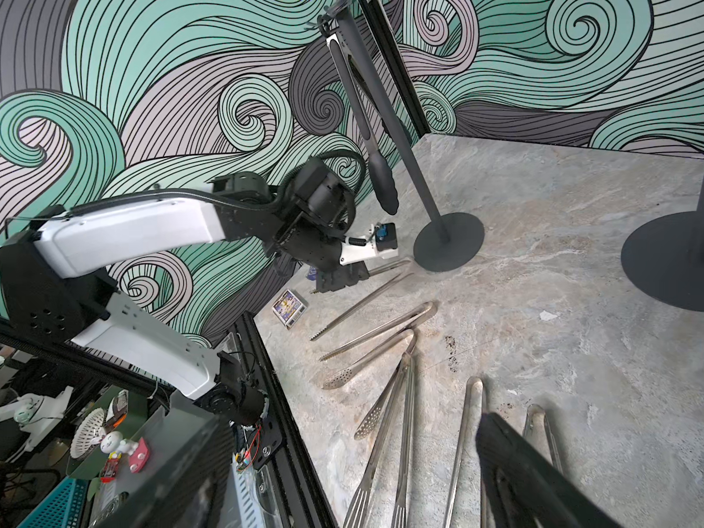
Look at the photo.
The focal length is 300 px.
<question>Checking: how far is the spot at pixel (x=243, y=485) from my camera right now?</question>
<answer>20.3 inches</answer>
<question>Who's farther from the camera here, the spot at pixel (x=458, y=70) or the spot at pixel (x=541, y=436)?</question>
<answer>the spot at pixel (x=458, y=70)</answer>
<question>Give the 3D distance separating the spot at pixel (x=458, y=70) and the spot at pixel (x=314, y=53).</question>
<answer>13.4 inches</answer>
